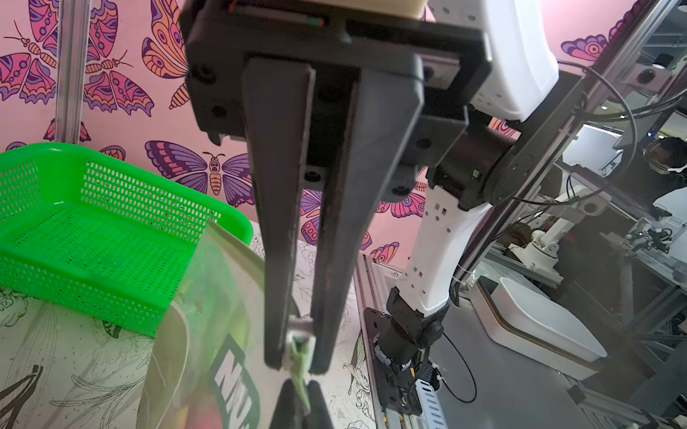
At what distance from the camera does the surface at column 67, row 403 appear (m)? 0.297 m
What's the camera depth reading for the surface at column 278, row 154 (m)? 0.089 m
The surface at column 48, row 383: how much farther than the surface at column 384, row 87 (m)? 0.205 m
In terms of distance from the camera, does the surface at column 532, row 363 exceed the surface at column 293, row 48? yes
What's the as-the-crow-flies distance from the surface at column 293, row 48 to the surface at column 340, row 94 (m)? 0.020 m
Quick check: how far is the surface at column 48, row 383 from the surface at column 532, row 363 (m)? 0.921 m
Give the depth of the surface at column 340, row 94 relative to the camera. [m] 0.105 m
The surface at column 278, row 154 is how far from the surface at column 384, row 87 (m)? 0.036 m
